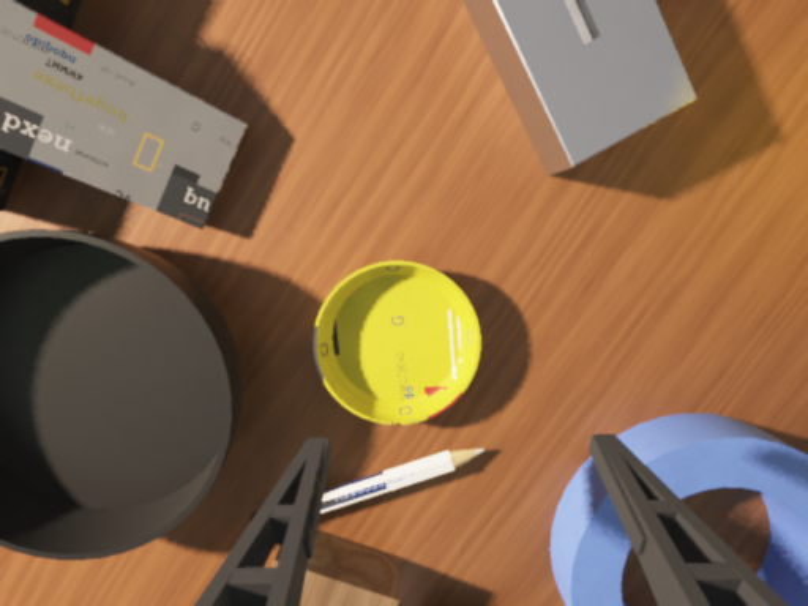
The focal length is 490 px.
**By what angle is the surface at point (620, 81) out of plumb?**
roughly 90 deg

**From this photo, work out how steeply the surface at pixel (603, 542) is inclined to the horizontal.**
roughly 0 deg

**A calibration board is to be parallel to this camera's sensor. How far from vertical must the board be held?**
roughly 81 deg

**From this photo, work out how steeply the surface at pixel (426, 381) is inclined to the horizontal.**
roughly 1 deg

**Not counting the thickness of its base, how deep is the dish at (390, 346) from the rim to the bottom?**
roughly 0.4 inches

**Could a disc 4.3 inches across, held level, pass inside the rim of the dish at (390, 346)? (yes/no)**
no

